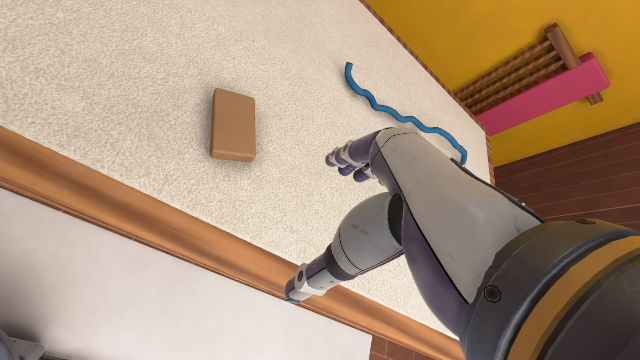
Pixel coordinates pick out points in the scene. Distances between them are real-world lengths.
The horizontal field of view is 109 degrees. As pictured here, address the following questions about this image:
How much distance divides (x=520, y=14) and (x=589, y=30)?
403mm

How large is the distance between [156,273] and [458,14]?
86.57 inches

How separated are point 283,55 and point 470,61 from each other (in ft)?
5.574

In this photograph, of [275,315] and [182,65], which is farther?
[275,315]

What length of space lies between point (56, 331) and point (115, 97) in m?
0.864

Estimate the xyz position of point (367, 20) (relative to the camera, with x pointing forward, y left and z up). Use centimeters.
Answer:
(96.0, -19.8, 66.5)

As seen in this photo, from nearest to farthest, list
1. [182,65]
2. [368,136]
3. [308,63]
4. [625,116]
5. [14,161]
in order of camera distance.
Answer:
[368,136], [14,161], [182,65], [308,63], [625,116]

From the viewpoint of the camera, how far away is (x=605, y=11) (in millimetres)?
1296

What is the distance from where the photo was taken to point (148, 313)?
85.7cm

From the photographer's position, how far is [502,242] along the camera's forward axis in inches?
2.51

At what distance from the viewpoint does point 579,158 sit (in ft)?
6.108

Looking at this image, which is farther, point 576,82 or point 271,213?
point 576,82

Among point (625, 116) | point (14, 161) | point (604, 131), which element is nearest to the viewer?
point (14, 161)

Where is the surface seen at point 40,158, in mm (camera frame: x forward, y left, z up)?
(318, 386, 30)

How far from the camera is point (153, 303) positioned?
87.3 centimetres

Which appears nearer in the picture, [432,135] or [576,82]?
[432,135]

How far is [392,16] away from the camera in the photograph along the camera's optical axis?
1617mm

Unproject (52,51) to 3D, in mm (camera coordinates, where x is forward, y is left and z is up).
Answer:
(359, 418, 201)

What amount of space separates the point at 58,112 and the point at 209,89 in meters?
0.228

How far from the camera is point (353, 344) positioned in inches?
49.36

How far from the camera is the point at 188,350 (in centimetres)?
88.5

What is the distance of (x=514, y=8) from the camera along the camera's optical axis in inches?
55.01

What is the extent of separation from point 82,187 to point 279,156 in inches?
12.61
